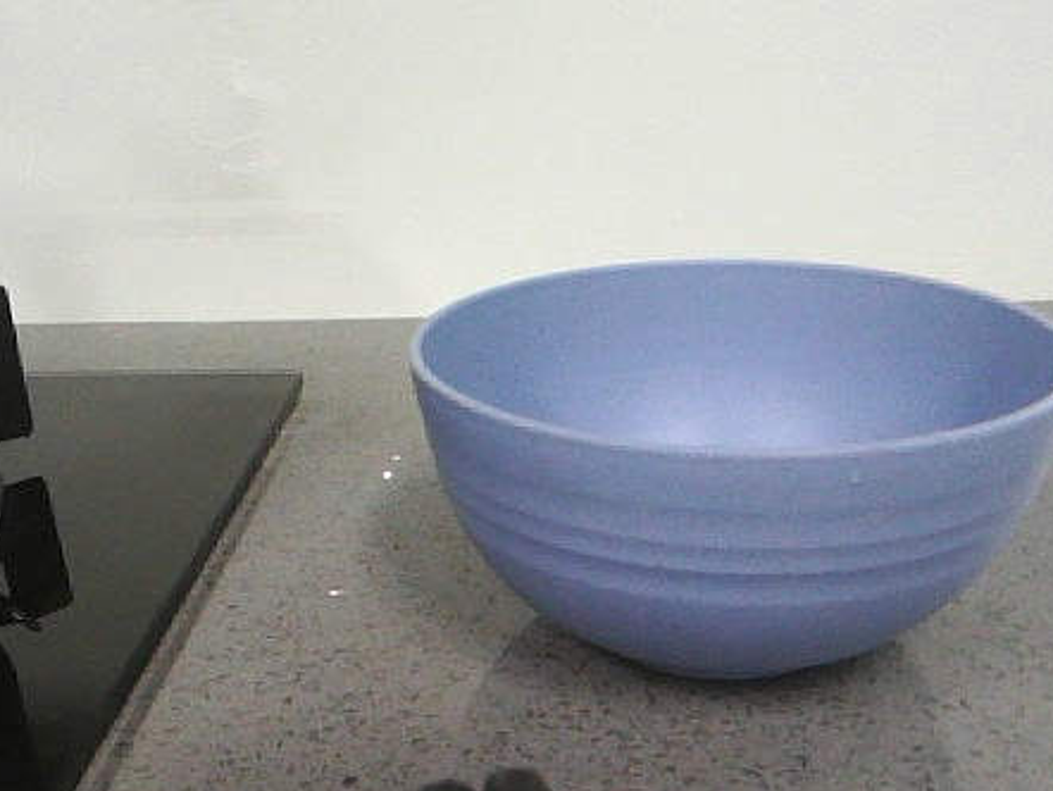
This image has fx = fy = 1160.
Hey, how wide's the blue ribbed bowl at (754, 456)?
4.9 inches
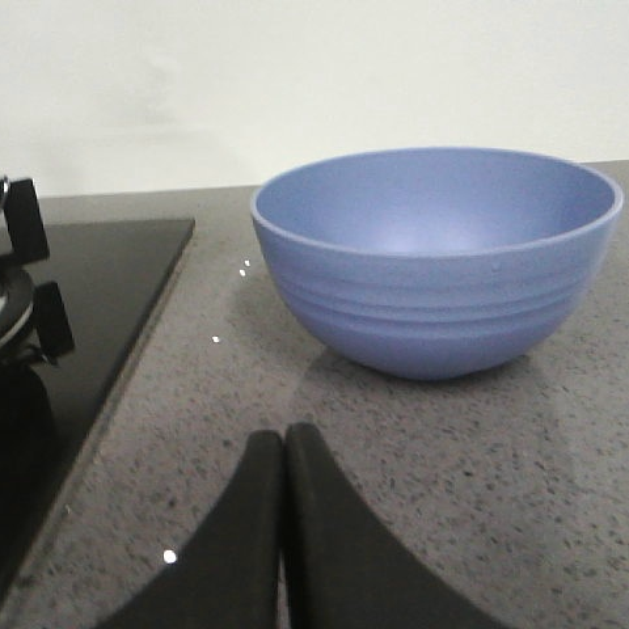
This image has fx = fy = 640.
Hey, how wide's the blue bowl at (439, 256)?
4.8 inches
